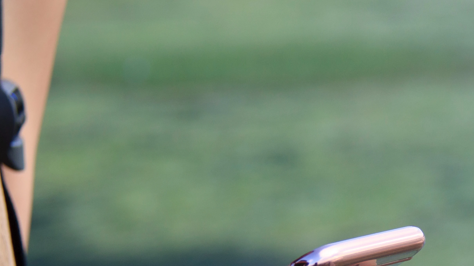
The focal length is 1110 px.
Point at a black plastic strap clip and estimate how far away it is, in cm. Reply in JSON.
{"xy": [8, 123], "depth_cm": 47.9}
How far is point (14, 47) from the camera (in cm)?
54.2
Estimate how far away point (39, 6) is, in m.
0.534
